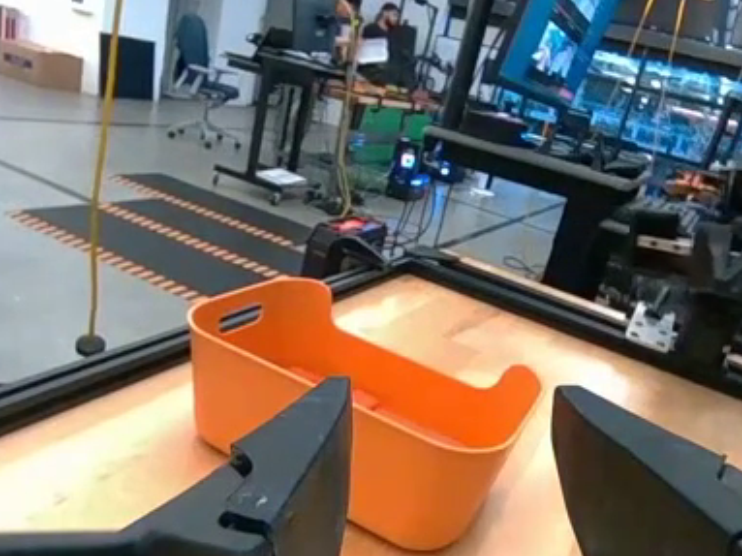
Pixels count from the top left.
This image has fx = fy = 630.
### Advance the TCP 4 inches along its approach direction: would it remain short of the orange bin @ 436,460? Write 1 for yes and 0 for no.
1

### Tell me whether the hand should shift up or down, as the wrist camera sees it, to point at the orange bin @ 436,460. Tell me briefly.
Down.

